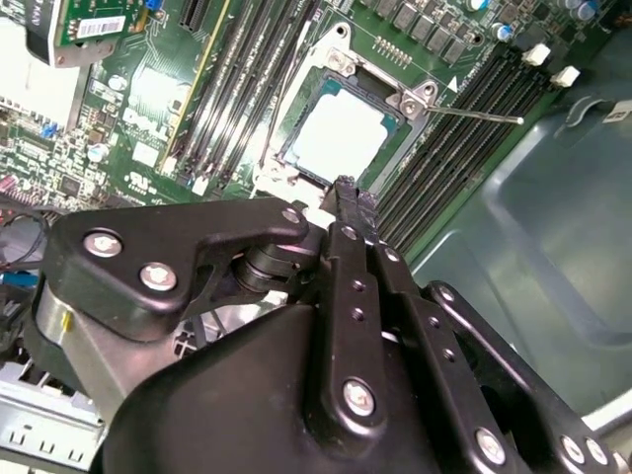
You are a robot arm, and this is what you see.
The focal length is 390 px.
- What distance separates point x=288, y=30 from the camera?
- 19.6 cm
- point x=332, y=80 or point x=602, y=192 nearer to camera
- point x=602, y=192
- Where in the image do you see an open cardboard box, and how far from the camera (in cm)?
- not in the image
